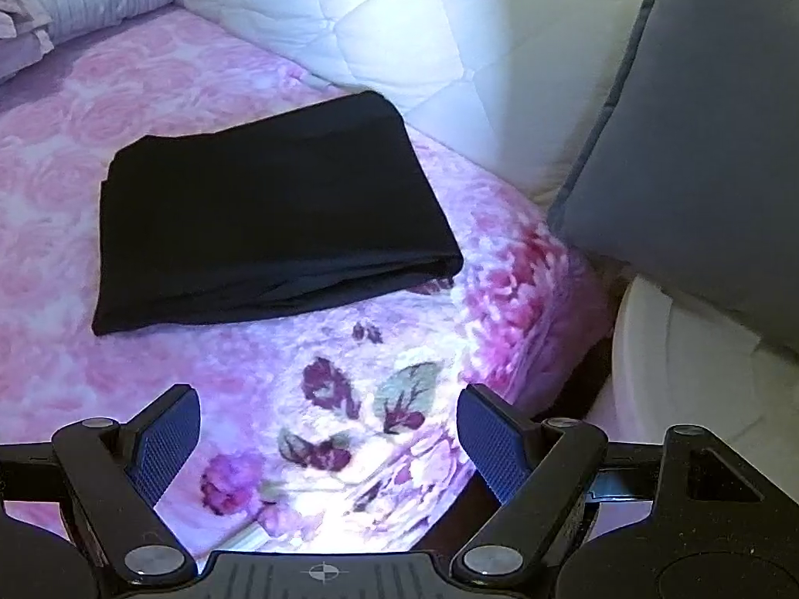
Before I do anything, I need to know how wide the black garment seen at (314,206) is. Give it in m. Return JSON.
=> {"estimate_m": 0.357}
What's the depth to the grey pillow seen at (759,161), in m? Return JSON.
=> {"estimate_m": 0.418}
